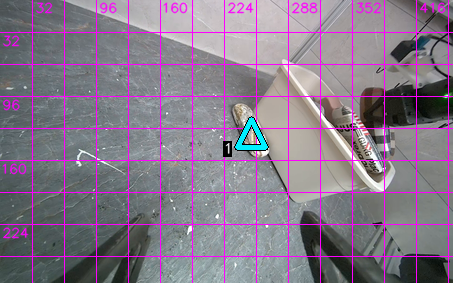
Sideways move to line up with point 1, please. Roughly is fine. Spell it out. sixty-five millimetres right
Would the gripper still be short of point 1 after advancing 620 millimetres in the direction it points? no
